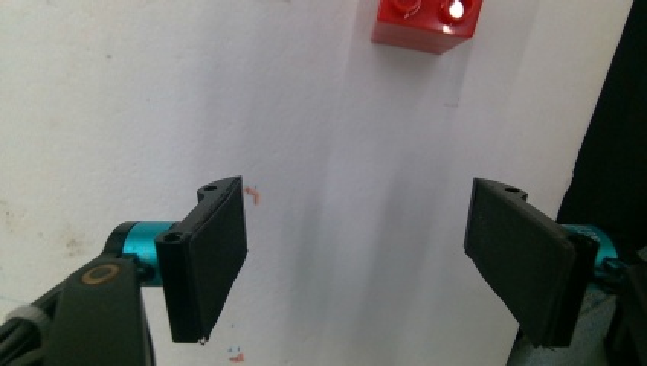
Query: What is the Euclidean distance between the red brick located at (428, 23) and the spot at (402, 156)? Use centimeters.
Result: Approximately 6.1 cm.
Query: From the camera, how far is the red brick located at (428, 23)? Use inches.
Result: Approximately 4.2 in.
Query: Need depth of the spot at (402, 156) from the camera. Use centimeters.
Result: Approximately 15.4 cm.
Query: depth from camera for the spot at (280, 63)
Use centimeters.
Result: Approximately 15.1 cm.
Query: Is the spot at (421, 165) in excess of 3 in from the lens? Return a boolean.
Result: True
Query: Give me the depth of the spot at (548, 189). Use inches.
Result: Approximately 5.9 in.
